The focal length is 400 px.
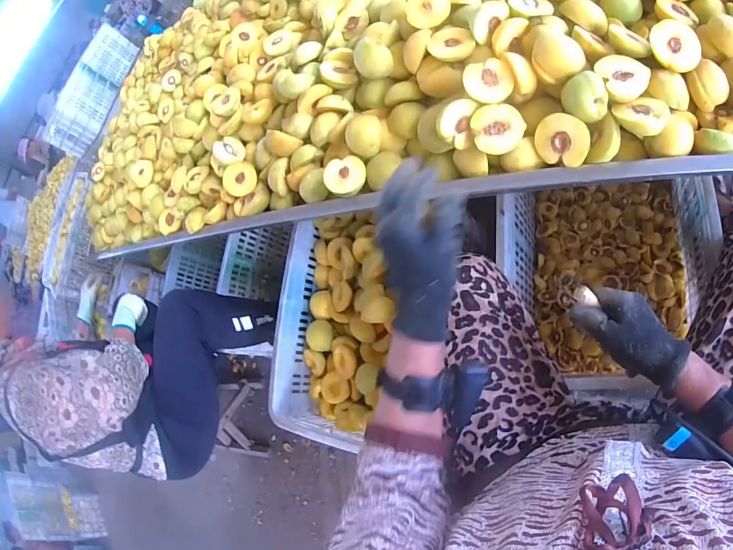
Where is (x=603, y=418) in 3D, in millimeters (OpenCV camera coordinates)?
(276, 182, 402)

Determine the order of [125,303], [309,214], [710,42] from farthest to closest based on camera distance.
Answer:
[125,303] > [309,214] > [710,42]

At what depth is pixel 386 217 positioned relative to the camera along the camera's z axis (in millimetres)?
375

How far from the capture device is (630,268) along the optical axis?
65.3 cm

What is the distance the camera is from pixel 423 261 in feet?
1.159

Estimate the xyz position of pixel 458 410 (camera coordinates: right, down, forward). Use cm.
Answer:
(8.7, 13.8, 38.0)

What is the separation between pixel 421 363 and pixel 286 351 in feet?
1.713

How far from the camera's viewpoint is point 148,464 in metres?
0.751

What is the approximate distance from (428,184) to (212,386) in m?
0.770

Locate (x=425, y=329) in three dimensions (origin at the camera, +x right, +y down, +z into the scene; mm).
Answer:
(52, 50, 359)

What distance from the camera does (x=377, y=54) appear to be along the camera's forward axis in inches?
20.55

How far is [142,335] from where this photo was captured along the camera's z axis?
2.932 feet

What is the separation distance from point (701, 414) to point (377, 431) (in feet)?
1.019

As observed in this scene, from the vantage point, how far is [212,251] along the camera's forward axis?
1.284 meters

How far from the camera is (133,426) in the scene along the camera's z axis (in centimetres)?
74.8

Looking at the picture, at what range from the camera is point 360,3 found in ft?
2.124

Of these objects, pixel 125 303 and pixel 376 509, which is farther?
pixel 125 303

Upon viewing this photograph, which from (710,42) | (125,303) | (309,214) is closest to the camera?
(710,42)

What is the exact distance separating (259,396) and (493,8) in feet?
3.814

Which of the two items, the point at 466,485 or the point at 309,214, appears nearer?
the point at 466,485

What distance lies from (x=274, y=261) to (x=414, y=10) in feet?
2.844

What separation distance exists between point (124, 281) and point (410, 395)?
150.9 cm
